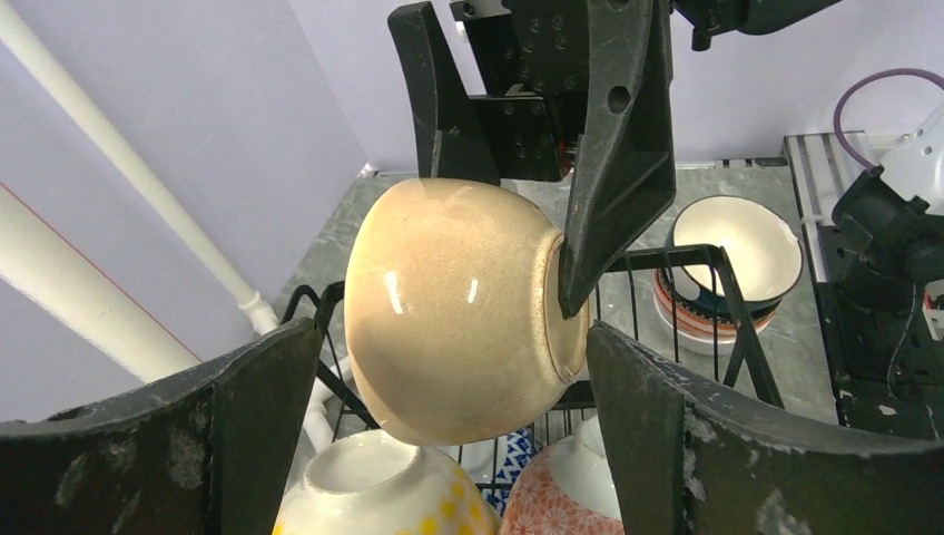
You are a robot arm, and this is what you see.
- What left-right shift would put the TCP in line with the beige bowl at x=466, y=348? Report lengths in millimeters. Roughly is fine.
= right: 5
- For alignment with the dish rack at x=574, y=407, is a rightward move of the end effector required?
= yes
- How far must I push the gripper forward so the fingertips line up with the dish rack? Report lengths in millimeters. Roughly is fine. Number only.
= 121
